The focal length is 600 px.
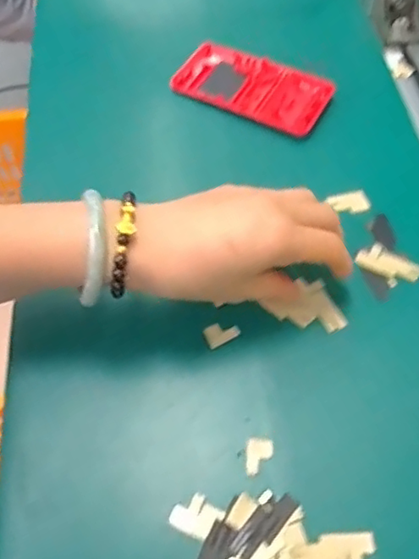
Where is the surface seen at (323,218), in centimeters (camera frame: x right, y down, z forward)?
(6.7, -3.7, 35.1)

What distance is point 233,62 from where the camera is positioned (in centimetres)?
48.1

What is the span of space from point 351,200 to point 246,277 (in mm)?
132

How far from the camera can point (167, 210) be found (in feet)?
1.101

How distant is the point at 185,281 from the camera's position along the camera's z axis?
0.322 meters

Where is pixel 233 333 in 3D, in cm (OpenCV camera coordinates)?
(1.4, 3.1, 37.8)

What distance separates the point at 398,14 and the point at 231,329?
32.9 cm

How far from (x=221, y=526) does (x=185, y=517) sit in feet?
0.061

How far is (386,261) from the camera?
399mm

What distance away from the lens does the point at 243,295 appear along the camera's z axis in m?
0.349

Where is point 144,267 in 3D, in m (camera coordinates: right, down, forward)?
(-0.033, -0.007, 0.312)

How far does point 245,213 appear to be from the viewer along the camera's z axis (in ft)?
1.070

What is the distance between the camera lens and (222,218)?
1.069 ft

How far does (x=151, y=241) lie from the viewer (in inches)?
12.47

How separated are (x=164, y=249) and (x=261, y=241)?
5.1 centimetres

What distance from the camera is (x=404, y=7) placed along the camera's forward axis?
19.63 inches
